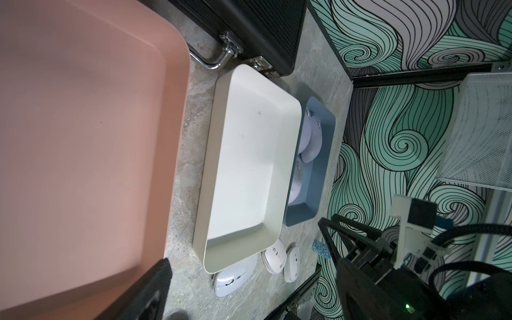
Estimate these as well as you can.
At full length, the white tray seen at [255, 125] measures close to 10.9 inches.
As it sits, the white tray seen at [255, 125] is 1.6 inches tall.
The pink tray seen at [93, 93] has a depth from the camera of 6.3 inches.
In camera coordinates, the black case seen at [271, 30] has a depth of 8.7 inches.
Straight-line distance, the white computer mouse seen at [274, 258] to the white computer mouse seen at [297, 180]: 6.9 inches.
